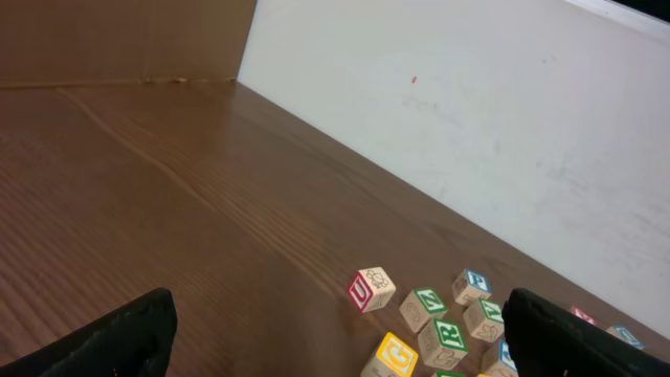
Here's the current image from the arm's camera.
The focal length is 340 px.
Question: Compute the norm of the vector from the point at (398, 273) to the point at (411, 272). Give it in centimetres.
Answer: Estimated: 2.2 cm.

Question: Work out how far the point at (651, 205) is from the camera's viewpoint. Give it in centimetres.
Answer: About 49.2 cm.

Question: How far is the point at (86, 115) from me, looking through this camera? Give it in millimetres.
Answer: Approximately 424 mm.

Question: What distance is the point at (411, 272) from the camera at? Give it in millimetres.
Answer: Close to 418 mm.

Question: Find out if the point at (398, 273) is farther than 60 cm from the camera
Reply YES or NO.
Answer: NO

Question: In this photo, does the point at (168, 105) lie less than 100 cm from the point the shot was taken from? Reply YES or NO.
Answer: YES

